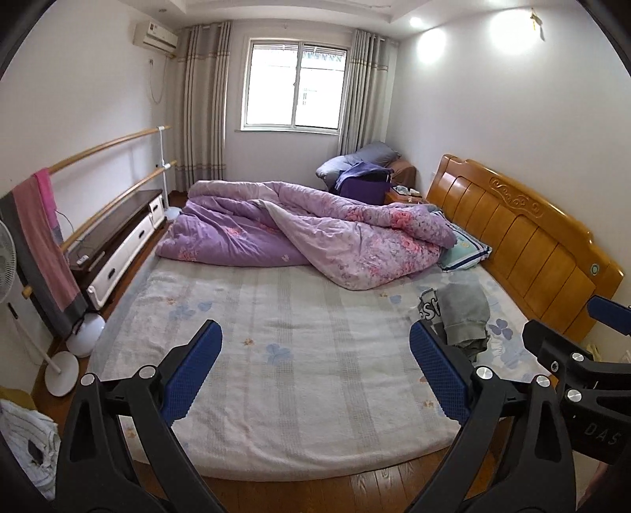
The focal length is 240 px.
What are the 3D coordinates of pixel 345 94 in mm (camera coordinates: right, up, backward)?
(389, 2131, -2718)

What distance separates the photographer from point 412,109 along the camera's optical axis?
94.64 inches

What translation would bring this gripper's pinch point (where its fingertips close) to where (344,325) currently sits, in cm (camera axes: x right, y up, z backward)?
(11.0, -23.8, -76.5)

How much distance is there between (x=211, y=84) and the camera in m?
2.313

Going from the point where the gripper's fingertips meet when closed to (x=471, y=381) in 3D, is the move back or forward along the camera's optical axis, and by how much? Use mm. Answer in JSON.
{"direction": "back", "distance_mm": 64}

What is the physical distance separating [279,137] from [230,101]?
2.818ft

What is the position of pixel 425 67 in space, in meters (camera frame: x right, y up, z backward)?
(1.259, 2.153, -1.947)

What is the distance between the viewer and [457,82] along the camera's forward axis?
1.518m

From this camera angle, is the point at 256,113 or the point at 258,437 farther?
the point at 256,113

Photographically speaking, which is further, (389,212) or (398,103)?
(398,103)

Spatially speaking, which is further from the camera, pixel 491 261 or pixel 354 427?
pixel 491 261

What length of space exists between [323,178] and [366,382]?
2.469 metres

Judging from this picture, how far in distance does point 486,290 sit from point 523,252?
0.327m

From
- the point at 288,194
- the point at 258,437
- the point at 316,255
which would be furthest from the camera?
the point at 288,194

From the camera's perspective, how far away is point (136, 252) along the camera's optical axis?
1.704 m

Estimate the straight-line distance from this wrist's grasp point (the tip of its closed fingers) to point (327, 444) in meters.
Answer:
0.608

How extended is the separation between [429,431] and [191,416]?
0.703m

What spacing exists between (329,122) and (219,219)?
2531mm

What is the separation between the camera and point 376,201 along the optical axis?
2457 millimetres

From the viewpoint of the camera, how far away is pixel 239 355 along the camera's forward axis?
0.723m

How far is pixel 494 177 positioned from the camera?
1267 millimetres

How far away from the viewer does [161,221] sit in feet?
7.281

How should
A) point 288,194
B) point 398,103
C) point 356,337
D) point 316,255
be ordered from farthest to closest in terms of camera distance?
point 398,103 > point 288,194 > point 316,255 > point 356,337

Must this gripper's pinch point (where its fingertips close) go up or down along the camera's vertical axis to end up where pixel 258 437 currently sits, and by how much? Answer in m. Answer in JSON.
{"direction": "down", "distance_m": 0.456}

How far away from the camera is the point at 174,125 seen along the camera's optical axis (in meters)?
2.498

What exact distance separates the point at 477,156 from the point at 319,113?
2.248m

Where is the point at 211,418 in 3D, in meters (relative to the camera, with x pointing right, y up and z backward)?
(-0.294, -0.462, -0.516)
